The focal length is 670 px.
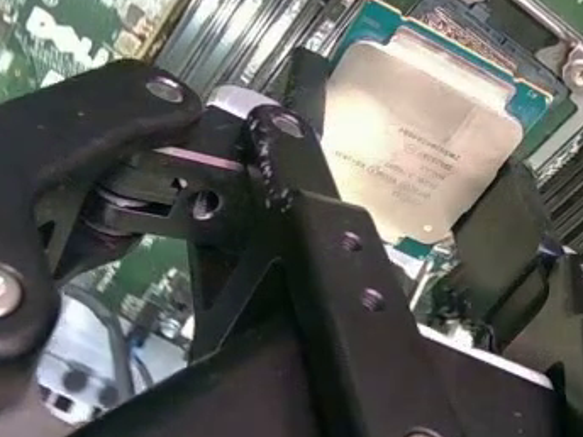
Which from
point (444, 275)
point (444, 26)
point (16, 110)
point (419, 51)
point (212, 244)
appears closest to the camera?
point (16, 110)

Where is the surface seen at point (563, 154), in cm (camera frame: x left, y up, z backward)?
(-8.5, 2.0, -20.2)

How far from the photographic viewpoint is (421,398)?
0.068 meters

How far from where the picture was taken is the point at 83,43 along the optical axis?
20.4 centimetres

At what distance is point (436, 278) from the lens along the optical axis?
0.238 metres

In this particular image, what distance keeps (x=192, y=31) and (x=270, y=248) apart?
121 millimetres

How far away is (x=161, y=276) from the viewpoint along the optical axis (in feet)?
0.838

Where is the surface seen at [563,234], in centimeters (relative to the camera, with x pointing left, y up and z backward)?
(-9.2, -0.6, -21.9)

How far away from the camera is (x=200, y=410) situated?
0.065m

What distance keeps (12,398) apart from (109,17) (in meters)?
0.156

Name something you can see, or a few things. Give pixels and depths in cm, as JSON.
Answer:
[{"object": "cpu", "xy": [417, 148], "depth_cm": 14.1}]

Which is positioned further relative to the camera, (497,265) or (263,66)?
(263,66)

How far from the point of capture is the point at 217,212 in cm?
10.9

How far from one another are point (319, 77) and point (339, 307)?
0.072 metres

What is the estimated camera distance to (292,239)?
8.6 cm

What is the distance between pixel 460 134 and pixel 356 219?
56 mm

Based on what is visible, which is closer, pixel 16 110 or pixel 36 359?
pixel 36 359

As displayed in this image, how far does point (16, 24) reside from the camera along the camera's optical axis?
20.4 cm
